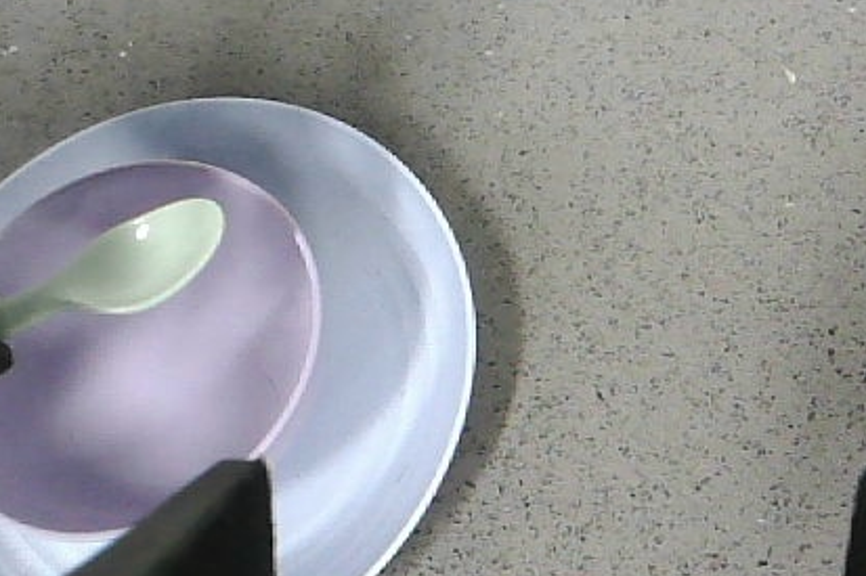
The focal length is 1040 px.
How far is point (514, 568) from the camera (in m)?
0.357
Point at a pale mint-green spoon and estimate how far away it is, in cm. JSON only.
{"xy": [141, 260], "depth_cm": 34.0}
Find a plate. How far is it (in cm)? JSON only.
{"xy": [361, 457], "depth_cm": 37.2}
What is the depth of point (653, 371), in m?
0.382
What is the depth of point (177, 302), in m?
0.397
